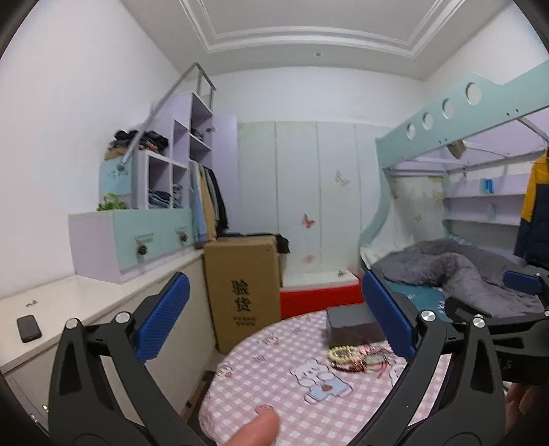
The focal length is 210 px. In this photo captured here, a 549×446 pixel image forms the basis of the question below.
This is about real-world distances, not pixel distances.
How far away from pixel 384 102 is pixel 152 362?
9.208 ft

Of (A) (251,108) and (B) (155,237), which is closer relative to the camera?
(B) (155,237)

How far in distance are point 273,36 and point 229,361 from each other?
231.6 cm

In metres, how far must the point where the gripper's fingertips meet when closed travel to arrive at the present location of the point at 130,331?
0.09

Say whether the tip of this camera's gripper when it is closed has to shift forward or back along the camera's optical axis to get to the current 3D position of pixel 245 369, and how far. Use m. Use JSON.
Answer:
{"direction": "forward", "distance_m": 0.214}

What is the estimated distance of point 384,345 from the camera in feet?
1.21

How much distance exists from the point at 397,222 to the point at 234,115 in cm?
191.3

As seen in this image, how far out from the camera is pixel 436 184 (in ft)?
6.11

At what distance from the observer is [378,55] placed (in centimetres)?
162.4

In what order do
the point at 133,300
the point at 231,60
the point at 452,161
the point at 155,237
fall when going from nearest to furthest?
the point at 133,300, the point at 155,237, the point at 452,161, the point at 231,60

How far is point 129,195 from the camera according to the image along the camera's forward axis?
846 millimetres

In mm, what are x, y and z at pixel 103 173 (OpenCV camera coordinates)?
(-961, -214, 875)

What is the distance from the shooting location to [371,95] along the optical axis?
1.91 metres

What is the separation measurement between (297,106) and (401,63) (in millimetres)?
1420

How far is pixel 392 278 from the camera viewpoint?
4.414 ft

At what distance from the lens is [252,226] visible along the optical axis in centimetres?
193.0

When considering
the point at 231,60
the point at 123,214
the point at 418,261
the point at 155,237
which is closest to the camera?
the point at 123,214

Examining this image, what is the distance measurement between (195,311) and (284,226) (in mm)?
1115

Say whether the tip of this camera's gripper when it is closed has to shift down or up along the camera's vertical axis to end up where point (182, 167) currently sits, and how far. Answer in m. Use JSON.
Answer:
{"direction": "up", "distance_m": 0.330}

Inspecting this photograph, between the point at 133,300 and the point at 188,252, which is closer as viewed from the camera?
the point at 133,300

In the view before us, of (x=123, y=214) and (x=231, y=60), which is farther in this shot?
(x=231, y=60)

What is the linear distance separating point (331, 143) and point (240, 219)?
43.86 inches

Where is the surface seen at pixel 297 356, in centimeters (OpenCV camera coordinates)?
(4.6, 31.8, 38.6)

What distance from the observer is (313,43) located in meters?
1.55

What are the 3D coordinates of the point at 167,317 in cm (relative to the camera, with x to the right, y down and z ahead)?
(-5.2, 5.0, 8.3)

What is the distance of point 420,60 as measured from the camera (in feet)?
4.99

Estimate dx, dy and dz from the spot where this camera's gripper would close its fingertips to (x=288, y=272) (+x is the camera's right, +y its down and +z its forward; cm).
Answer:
(11.4, 53.7, 180.0)
